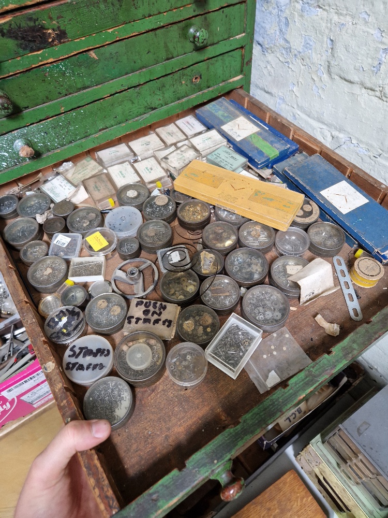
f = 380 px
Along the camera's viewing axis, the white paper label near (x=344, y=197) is 37 cm out.
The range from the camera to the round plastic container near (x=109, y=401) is 29 cm.
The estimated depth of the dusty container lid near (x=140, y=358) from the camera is 30 cm.
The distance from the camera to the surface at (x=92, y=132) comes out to 41 cm.
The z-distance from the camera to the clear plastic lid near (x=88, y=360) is 31 cm.
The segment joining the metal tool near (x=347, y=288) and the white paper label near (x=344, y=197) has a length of 9 cm.
